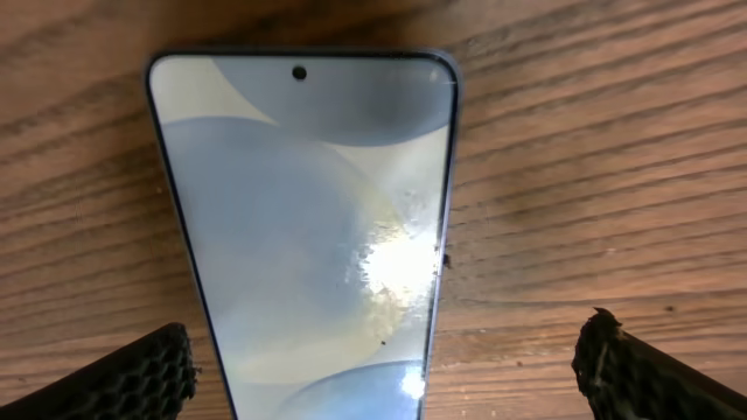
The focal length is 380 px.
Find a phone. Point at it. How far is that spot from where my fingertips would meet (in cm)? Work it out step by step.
Where the fingertips would meet: at (370, 344), depth: about 9.5 cm
Phone: at (307, 134), depth: about 9.2 cm
Forward = object depth - fingertip depth = 9.2 - 9.5 = -0.3 cm
Right of the fingertips: about -1.5 cm
Down from the fingertips: about -5.2 cm
Total distance = sqrt(forward^2 + right^2 + down^2) = sqrt((-0.3)^2 + (-1.5)^2 + (-5.2)^2) = 5.4 cm
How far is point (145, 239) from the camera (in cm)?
11.8
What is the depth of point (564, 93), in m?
0.097
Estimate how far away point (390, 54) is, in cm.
8.8
